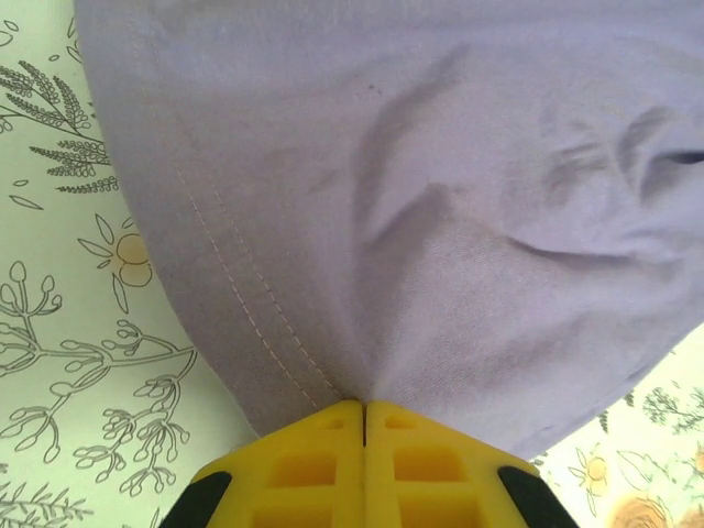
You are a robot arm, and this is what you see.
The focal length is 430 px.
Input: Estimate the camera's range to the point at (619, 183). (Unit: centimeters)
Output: 19.6 cm.
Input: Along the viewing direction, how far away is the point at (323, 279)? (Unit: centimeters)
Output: 14.6 cm.
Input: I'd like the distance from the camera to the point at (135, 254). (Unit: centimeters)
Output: 13.9 cm.
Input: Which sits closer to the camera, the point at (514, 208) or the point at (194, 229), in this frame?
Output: The point at (194, 229).
